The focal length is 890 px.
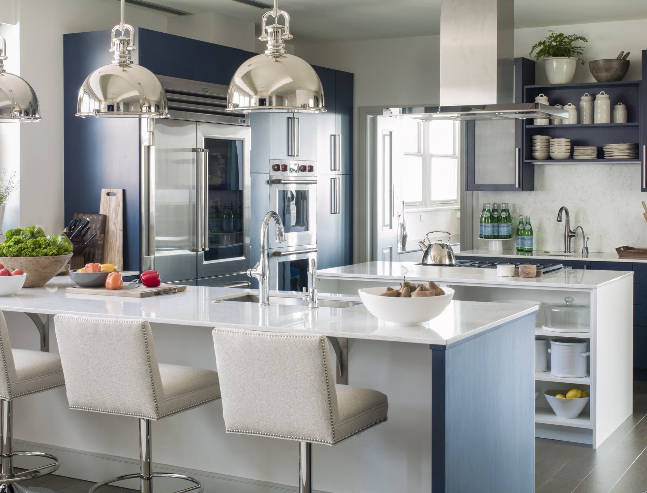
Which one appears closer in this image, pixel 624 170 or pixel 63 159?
pixel 63 159

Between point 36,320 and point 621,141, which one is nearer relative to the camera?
point 36,320

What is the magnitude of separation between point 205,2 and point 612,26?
3.10 meters

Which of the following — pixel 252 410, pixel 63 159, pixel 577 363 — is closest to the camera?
pixel 252 410

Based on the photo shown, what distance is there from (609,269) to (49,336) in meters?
3.93

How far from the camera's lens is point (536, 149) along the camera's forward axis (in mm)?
6856

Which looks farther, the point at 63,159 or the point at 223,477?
the point at 63,159

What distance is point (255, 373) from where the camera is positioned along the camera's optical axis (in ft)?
9.48

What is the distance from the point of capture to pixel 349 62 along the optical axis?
302 inches

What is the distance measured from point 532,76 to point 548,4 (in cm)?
97

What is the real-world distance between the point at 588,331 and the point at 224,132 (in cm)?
264

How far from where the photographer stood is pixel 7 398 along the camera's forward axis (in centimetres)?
350

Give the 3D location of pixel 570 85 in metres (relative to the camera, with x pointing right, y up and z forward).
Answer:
(1.86, 1.21, 6.63)

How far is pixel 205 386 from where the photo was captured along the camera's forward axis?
3399 millimetres

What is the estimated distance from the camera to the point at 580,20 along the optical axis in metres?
6.63

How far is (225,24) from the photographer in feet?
20.9

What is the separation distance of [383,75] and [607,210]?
216cm

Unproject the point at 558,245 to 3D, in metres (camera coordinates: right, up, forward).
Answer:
(1.87, 0.01, 7.08)

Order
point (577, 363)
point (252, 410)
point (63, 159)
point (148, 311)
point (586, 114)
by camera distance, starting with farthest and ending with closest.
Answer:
point (586, 114), point (63, 159), point (577, 363), point (148, 311), point (252, 410)

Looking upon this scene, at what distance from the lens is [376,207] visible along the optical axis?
763cm

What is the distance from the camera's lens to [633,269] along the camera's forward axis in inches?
247

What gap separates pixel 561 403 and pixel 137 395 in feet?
8.16

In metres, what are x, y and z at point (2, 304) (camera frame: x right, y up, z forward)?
(-1.40, -0.25, 3.86)
